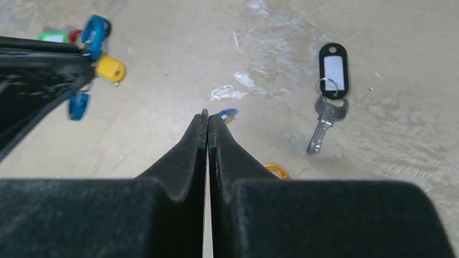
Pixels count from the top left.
How far should the jaws open to grab the black plastic key tag?
-> 0.022 m
How far away does the metal key sit from the point where this was shot?
A) 0.153 m
B) 0.089 m
C) 0.264 m
D) 0.052 m
-> C
